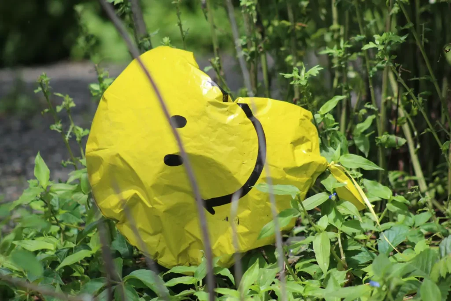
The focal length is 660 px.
**Question:** What's the biggest dimension of the deflated yellow balloon @ column 209, row 154? Report lengths in cm.
**Answer:** 47.2

**Question:** What's the depth to the green leaf @ column 148, row 280? Report lengths in cm.
**Answer:** 109.2

**Question:** Quick check: how far is the deflated yellow balloon @ column 209, row 154 from the green leaf @ column 148, row 280? Report lengths in cm.
**Answer:** 23.2

**Question:** How far does the camera sit from the deflated yellow balloon @ column 209, row 154? Report lengths in cm.
**Answer:** 112.0

**Question:** Any idea how wide the plant stem @ column 345, row 79 is? Report lengths in cm.
**Answer:** 0.8

